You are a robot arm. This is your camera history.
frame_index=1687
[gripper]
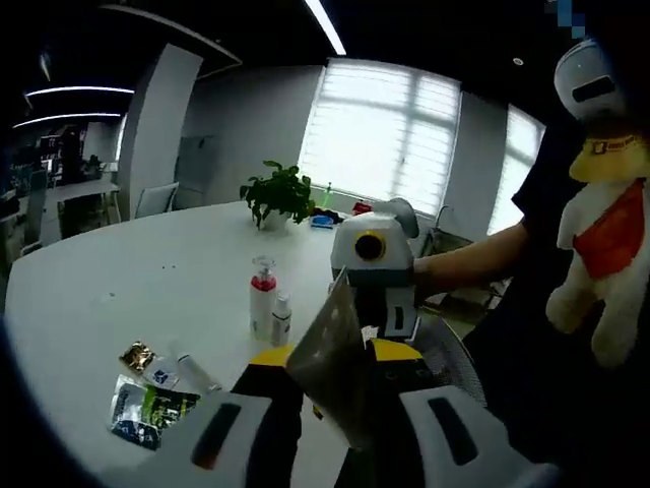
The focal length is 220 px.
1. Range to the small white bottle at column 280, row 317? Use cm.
Close to 34.6 cm.
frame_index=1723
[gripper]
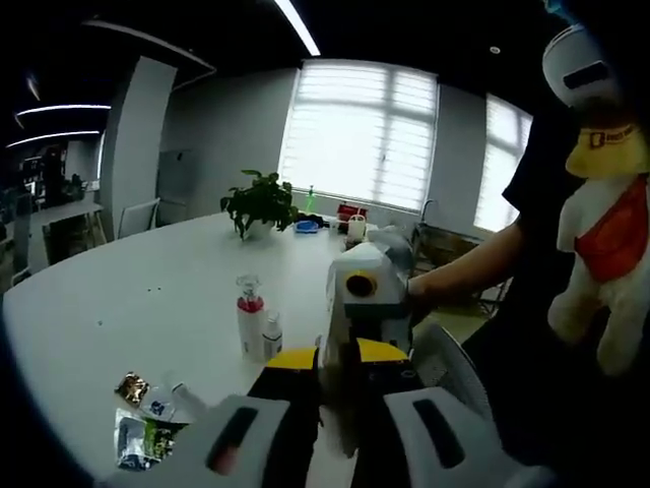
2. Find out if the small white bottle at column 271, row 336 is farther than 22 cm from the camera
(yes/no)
Yes.
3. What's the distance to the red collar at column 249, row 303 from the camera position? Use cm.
The red collar at column 249, row 303 sits about 32.7 cm away.
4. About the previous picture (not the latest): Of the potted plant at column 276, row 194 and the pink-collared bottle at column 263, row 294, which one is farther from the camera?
Probably the potted plant.
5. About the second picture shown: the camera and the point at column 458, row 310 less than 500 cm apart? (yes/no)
Yes.
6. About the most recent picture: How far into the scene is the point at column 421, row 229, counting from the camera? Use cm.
201.4 cm from the camera.
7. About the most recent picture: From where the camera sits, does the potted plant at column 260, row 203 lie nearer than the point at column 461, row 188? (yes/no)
Yes.
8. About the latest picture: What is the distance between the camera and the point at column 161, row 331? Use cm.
Close to 33.7 cm.
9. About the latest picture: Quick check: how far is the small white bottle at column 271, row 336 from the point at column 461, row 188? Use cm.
253.5 cm or so.
